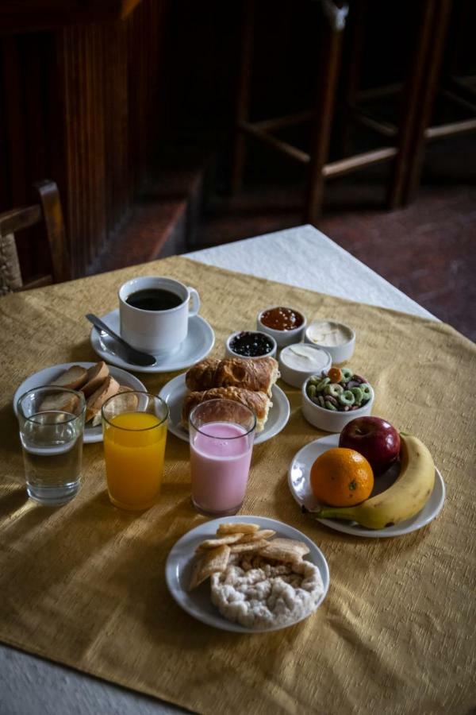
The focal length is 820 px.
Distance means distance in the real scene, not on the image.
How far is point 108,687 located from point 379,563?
0.37 meters

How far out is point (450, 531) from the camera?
110cm

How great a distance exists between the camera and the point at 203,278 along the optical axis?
1.67 m

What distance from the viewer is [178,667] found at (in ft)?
2.91

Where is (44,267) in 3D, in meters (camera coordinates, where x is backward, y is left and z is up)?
(-2.60, 0.61, 0.29)

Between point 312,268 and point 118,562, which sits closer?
point 118,562

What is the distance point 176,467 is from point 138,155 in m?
2.29

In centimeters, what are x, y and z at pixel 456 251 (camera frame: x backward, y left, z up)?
(-360, -96, 47)

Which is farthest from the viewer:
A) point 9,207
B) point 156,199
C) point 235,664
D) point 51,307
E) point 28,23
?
point 156,199

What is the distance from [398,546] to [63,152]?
1.77 meters

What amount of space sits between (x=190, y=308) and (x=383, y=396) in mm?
391

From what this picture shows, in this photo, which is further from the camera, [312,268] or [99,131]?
[99,131]

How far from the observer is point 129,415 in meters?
1.13

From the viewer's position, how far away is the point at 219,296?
63.8 inches

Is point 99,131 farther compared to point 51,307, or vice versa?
point 99,131

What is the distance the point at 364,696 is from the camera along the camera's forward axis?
0.87 metres

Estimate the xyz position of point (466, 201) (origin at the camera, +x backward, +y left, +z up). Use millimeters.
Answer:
(-3994, -1118, 761)

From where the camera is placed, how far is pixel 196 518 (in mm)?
1092

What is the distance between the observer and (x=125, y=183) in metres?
3.10

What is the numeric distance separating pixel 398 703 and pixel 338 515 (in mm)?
261

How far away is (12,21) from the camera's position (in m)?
2.08

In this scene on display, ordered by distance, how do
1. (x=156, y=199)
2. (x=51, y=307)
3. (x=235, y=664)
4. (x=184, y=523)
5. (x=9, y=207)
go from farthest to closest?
(x=156, y=199) → (x=9, y=207) → (x=51, y=307) → (x=184, y=523) → (x=235, y=664)

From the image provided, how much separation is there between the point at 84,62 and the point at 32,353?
1.39 meters
